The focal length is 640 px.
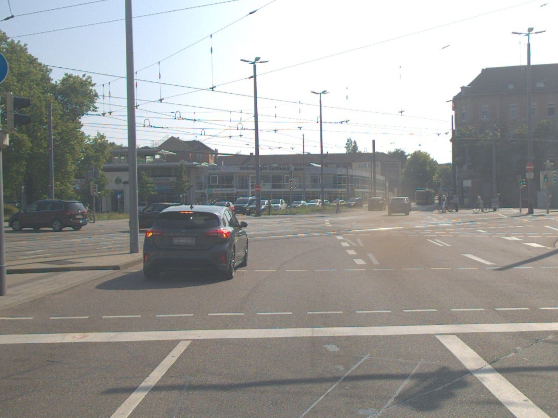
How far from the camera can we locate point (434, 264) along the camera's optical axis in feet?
52.2

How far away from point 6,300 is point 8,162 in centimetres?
6367

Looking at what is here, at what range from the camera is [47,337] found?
7403 millimetres

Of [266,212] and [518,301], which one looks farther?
[266,212]

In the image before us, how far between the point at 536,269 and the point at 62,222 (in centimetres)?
2890

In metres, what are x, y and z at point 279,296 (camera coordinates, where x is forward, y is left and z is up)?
(10.66, -0.02, -1.37)

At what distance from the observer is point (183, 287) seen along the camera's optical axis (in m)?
11.8

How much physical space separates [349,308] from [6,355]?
181 inches

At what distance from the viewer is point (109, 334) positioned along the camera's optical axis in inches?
300

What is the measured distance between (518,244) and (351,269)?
10030mm

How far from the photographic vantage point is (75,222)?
36.8m

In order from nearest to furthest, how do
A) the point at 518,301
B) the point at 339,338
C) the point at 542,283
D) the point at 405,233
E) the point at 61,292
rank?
the point at 339,338 < the point at 518,301 < the point at 61,292 < the point at 542,283 < the point at 405,233

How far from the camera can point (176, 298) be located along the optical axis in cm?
1056

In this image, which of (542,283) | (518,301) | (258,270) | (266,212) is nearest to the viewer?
(518,301)

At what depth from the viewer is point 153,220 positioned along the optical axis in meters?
12.4

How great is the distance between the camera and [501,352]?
6505mm

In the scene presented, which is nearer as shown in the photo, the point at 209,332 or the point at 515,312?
the point at 209,332

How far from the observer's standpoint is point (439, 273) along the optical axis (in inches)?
542

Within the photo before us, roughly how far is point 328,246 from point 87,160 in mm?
64613

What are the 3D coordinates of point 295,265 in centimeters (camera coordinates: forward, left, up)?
(1592, -41, -134)

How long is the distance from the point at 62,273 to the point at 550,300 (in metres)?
9.71

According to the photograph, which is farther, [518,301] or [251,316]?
[518,301]

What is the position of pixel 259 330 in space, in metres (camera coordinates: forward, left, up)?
(7.73, 0.23, -1.39)
